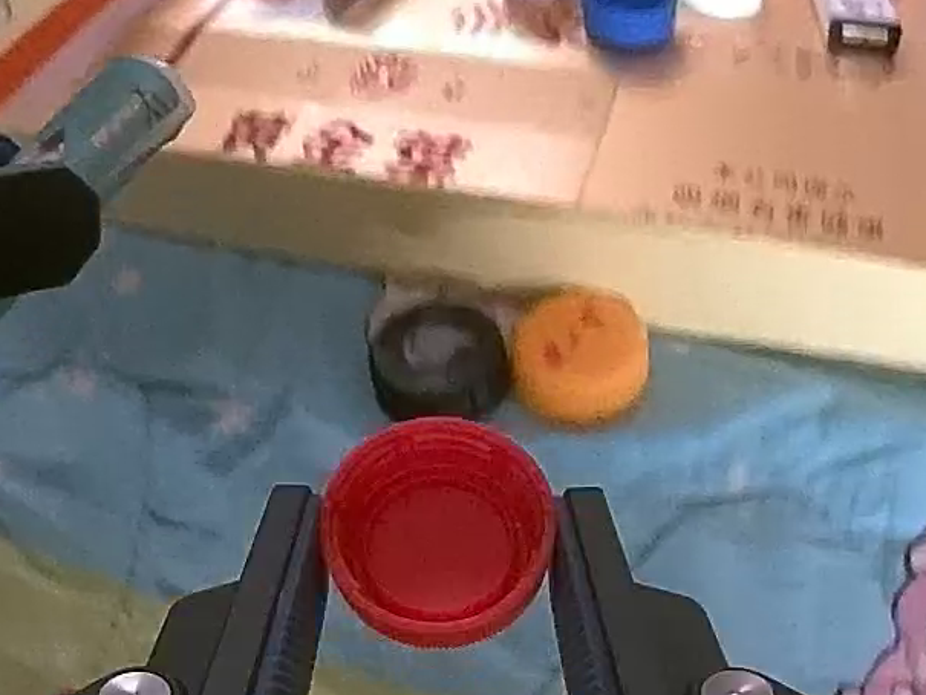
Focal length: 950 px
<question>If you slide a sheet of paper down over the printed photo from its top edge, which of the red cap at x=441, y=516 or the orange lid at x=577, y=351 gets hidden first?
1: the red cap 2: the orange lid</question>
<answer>2</answer>
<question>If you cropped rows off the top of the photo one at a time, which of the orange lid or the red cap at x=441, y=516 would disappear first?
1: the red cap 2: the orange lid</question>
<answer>2</answer>
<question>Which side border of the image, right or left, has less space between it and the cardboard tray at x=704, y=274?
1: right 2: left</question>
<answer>1</answer>
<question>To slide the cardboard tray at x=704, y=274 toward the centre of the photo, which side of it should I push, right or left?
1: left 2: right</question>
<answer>2</answer>
